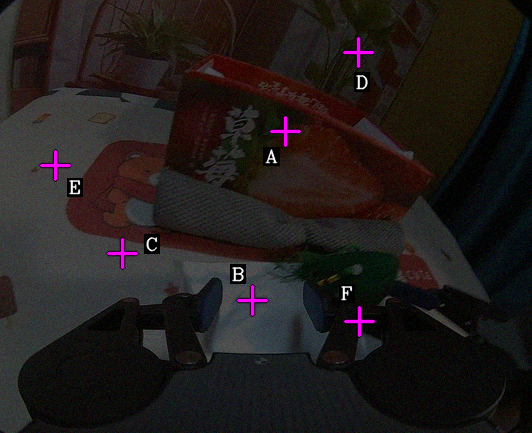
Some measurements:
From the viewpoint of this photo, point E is 20 centimeters away.
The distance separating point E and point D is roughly 71 centimeters.
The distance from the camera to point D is 52 centimeters.
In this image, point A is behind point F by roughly 13 centimeters.
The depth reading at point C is 17 centimeters.
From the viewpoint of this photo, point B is 18 centimeters away.
